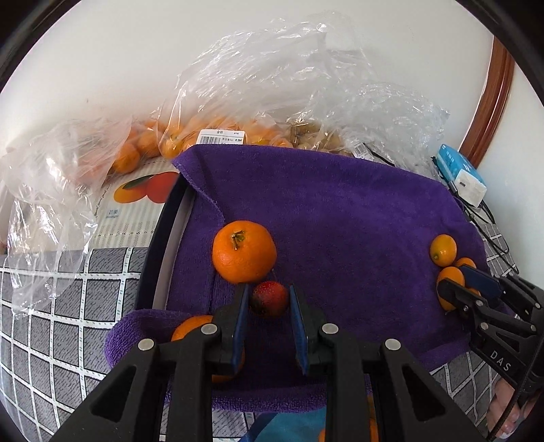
Camera distance of the large mandarin seen at (243, 252)? (in meters) Roughly is fine. Digits only.
0.12

How far from the camera would you say the small red fruit seen at (269, 299) is? (in meters) Roughly is fine. Digits only.
0.11

closer to camera: the surface at (202, 235) or the purple towel seen at (340, 210)?
surface at (202, 235)

I need to know which is nearer the camera, the surface at (165, 260) or the surface at (150, 175).
surface at (165, 260)

Please tell me the depth of the surface at (190, 248) as seen from the camera. (in meters) Roughly is fine. Digits only.
0.15

